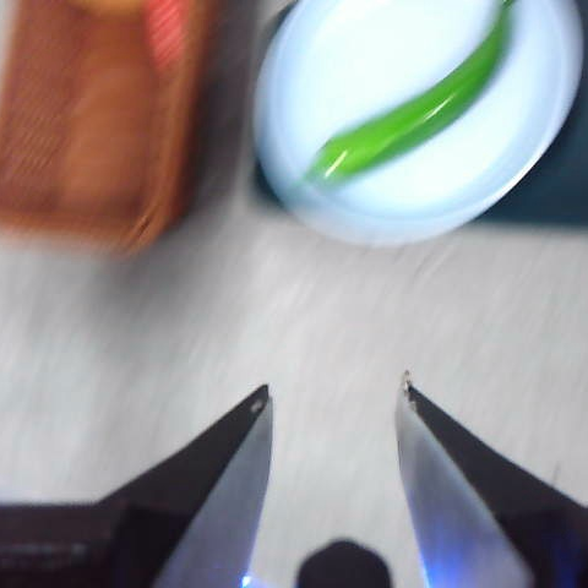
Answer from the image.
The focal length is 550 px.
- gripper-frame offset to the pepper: 2 in to the right, then 2 in up, then 10 in forward
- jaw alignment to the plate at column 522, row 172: 4 in to the right, then 1 in up
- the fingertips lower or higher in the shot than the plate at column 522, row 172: lower
